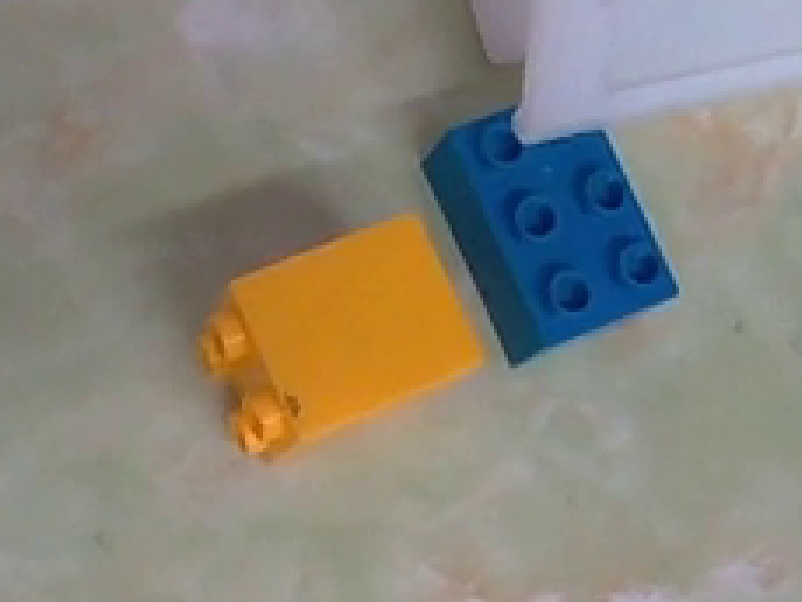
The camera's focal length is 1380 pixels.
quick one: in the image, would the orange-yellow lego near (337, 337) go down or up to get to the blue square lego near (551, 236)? up
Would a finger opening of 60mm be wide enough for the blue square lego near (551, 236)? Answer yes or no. Yes.
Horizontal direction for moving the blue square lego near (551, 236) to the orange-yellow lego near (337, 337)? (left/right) left
